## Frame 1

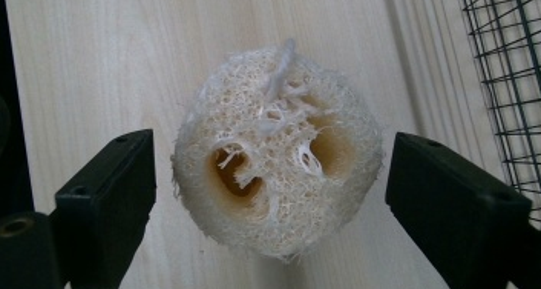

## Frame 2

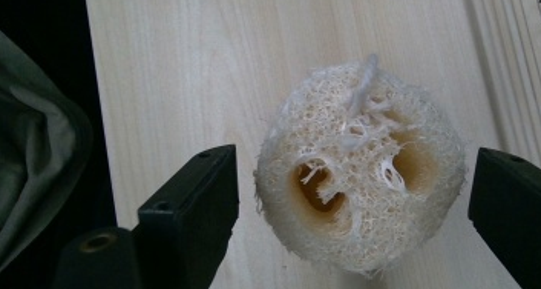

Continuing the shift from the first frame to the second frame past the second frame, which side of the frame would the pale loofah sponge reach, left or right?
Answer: right
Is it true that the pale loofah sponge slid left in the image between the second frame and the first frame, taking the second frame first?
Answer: yes
